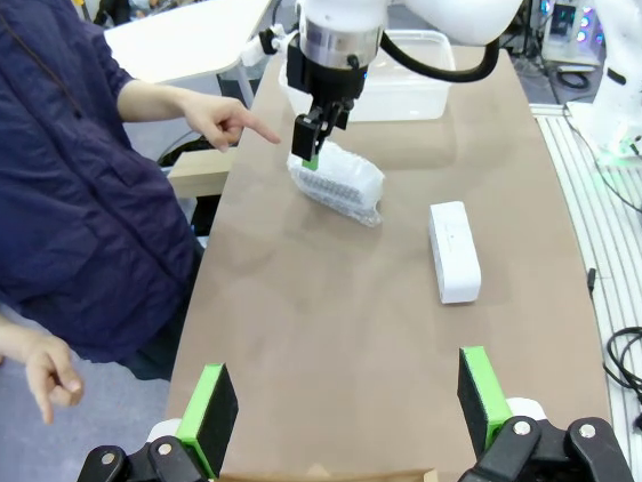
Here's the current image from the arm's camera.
camera to the spot at pixel <521, 96> longer than camera to the spot at pixel <223, 5>?
No
what's the real distance the spot at pixel <538, 399> to the spot at pixel <521, 96>
(Unit: millimeters) Tell me briefly.
Roughly 630 millimeters in a straight line.
Tell me the distance between the spot at pixel <223, 5> and the spot at pixel <441, 190>. (Unit: millimeters) Tell me briefly.
Roughly 1134 millimeters in a straight line.
Kindly provide the distance between the spot at pixel <495, 112> and the spot at pixel <89, 348>. (Unit: millimeters) Tell me briefly.
About 879 millimeters.
I want the depth gap: how far behind the spot at pixel <538, 399> is the spot at pixel <24, 446>, in millimeters? Tell me briefly.
Just about 917 millimeters.
